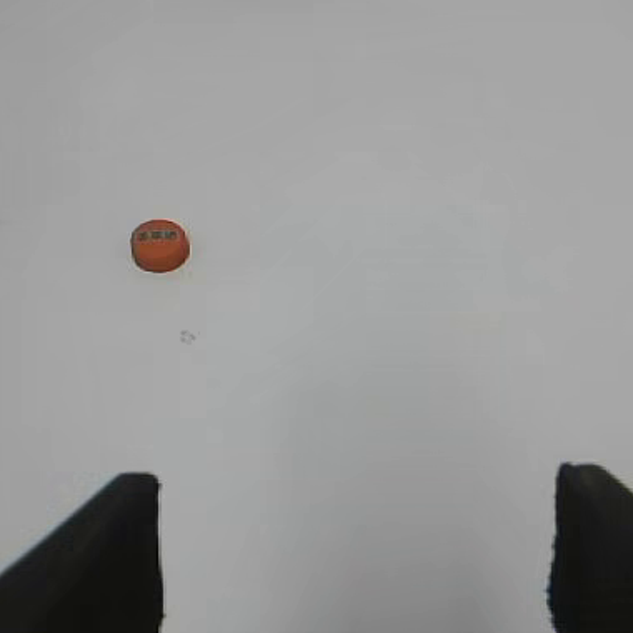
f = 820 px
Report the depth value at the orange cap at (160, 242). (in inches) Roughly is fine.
17
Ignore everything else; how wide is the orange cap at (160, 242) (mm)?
28
